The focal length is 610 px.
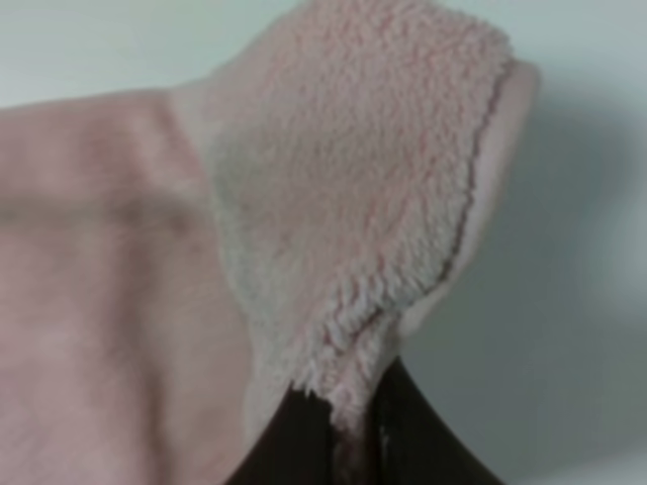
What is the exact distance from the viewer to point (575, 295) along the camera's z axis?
23.8cm

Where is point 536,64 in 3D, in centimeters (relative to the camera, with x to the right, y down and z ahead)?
(7.9, -6.7, 23.2)

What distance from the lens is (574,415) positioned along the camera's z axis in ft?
0.791

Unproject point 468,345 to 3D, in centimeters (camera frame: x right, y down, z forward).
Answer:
(5.5, 3.9, 23.9)

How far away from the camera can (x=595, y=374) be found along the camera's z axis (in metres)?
0.240

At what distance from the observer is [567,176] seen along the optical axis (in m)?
0.234

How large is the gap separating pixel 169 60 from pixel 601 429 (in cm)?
21.7

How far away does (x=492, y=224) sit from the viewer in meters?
0.237

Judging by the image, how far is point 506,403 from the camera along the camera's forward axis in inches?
9.49

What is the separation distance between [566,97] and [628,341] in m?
0.096

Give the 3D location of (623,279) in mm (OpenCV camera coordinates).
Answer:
(114, 14, 237)

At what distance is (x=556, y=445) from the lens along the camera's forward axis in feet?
0.794

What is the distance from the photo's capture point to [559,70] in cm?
23.2

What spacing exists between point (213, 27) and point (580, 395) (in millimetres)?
198

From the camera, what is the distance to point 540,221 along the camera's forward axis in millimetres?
236

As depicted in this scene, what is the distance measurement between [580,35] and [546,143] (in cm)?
4.1

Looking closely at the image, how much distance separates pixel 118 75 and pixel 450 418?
0.182 meters

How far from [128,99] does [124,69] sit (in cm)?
1.1
